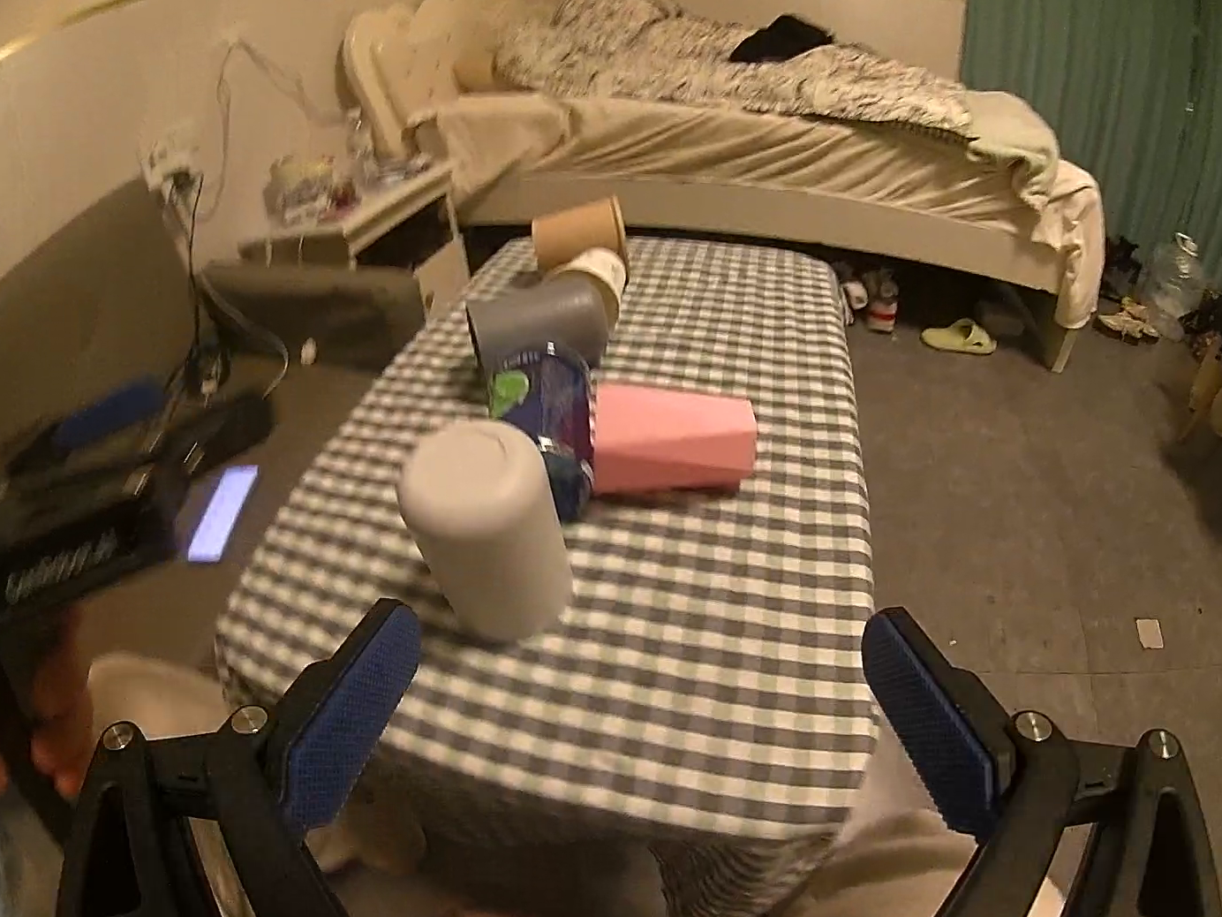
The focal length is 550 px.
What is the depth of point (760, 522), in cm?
32.3
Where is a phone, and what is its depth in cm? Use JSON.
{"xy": [234, 484], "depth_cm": 61.5}
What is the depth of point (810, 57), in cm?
138.7
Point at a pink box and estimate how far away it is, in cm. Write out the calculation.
Position in the image: (655, 441)
Edges: (594, 438), (756, 438)
Apparent size = 756 - 594 = 162 px
Real size ≈ 9.5 cm
Depth = focal length · real size / apparent size = 550 · 9.5 / 162 = 32.3 cm
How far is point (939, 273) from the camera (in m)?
1.489
